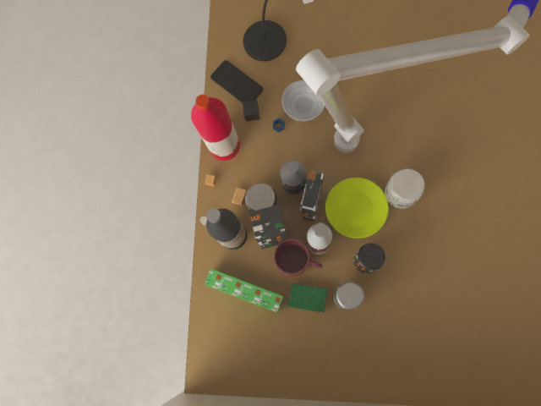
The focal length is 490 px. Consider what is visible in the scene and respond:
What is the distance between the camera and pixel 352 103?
1406mm

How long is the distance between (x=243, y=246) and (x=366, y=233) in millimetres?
332

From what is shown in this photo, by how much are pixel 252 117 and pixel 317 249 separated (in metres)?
0.433

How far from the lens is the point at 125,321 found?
2025 millimetres

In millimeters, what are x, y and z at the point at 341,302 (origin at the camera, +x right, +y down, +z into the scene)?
(167, 235, 1173)

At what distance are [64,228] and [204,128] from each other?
1.245 meters

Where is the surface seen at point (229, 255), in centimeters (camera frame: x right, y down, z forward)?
(-11.1, 14.3, 133.9)

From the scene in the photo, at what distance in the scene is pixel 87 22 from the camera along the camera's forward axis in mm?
2340

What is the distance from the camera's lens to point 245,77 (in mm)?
1439

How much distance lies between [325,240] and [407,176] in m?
0.283

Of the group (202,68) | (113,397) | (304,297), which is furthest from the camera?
(202,68)

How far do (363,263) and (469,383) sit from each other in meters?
0.405

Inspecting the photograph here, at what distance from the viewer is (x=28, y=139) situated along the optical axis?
2232mm

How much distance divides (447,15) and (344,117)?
60.6 centimetres

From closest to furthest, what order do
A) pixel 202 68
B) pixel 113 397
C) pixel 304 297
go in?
pixel 304 297 < pixel 113 397 < pixel 202 68

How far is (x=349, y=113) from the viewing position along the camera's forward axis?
3.686 feet

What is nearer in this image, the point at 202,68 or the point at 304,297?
the point at 304,297

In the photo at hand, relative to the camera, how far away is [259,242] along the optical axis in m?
1.213

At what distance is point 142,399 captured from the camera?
1955 mm

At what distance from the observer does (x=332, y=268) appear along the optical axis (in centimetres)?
131.2

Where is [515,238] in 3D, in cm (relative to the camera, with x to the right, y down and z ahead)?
(63.6, 9.3, 129.4)

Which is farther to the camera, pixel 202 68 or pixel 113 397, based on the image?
pixel 202 68
